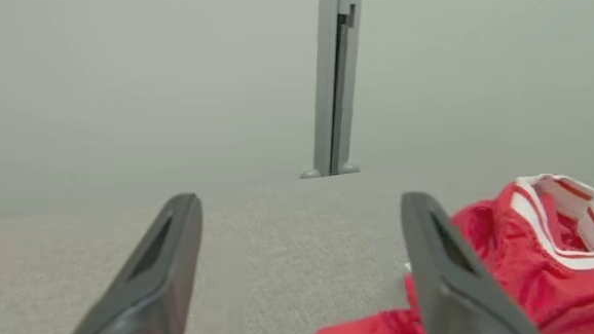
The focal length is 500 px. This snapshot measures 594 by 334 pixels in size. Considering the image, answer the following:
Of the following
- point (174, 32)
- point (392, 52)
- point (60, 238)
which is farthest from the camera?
point (392, 52)

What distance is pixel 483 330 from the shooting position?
7.5cm

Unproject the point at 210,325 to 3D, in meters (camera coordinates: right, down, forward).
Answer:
(-0.053, 0.097, 0.308)

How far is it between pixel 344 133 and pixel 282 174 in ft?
0.415

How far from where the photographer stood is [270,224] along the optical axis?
42.4 centimetres

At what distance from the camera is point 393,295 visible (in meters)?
0.332

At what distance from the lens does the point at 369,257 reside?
0.372 m

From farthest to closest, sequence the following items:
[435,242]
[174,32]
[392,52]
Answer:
[392,52], [174,32], [435,242]

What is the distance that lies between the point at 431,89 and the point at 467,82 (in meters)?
0.069

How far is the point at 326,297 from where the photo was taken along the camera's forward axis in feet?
1.085

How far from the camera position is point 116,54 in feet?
2.229

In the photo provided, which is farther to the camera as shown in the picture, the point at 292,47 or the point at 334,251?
the point at 292,47

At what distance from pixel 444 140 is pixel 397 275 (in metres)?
0.594

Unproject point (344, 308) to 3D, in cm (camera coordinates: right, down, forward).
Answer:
(3.1, 9.1, 31.9)

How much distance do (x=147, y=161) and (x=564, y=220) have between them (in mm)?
585

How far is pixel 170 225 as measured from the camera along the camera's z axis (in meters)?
0.095

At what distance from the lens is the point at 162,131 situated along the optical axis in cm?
73.7

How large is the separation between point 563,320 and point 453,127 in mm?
714

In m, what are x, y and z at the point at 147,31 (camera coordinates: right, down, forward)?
(-0.200, -0.181, 0.679)

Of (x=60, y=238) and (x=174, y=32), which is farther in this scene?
(x=174, y=32)

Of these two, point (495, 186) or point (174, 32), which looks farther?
point (174, 32)

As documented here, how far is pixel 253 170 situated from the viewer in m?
0.805

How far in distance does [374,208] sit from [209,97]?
1.239 feet
